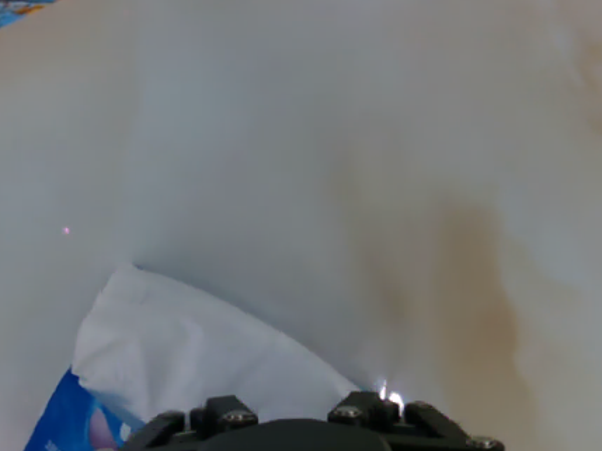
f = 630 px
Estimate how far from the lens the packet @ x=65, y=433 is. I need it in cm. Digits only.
26.7
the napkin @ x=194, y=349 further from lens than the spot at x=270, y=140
No.
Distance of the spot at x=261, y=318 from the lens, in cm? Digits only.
31.9
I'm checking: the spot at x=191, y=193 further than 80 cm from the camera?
No.
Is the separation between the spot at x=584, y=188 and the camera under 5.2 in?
No.
